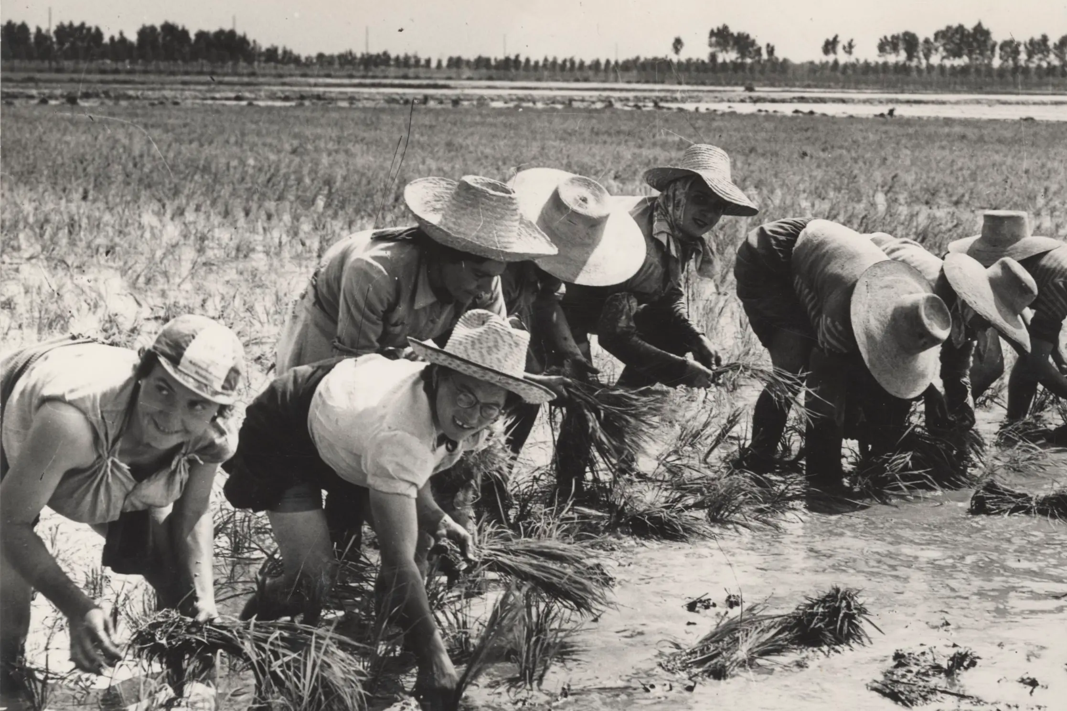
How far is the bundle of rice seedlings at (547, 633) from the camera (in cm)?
391.4
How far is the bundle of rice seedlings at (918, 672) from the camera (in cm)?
405.5
